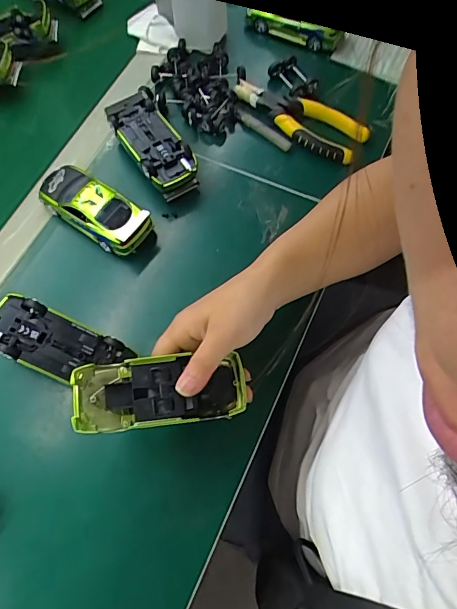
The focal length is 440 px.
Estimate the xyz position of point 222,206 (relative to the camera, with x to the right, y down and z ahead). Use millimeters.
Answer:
(-6, -106, 478)

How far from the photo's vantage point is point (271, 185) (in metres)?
0.48

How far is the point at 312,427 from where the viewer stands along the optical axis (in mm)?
447

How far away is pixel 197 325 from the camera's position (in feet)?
1.16

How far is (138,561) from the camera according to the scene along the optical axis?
0.36 metres

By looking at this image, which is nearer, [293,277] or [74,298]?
[293,277]

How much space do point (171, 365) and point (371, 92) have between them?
40.2 cm

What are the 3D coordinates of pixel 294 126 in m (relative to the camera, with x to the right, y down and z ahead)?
(0.074, -0.198, 0.492)

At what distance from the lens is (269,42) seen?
1.880 feet

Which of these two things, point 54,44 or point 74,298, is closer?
point 74,298

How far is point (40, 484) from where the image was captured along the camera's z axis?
14.75 inches

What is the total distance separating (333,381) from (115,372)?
22.6 cm

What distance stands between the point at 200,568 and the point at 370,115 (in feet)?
1.63

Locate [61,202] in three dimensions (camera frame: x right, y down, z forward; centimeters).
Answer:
(-17.0, -10.4, 44.9)

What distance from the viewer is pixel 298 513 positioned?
434mm

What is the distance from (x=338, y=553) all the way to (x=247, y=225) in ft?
1.01

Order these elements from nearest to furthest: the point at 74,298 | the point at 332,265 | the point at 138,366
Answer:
the point at 138,366, the point at 332,265, the point at 74,298

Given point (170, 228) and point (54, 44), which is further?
point (54, 44)

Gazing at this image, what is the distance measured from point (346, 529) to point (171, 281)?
0.912 ft

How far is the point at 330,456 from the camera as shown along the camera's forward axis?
34.9 centimetres

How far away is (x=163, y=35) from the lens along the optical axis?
0.54 m

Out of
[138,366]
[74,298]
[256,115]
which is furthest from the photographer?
[256,115]

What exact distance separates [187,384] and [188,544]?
14.1 cm
